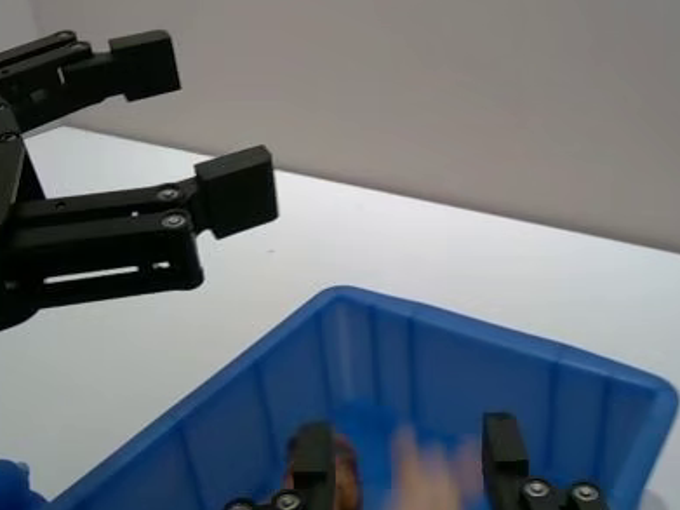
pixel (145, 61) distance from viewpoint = 8.6 inches.
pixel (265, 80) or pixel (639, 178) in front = Pixel (639, 178).
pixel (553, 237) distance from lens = 20.8 inches.
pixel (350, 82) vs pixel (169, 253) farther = Pixel (350, 82).
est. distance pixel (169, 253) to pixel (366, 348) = 8.4 inches.
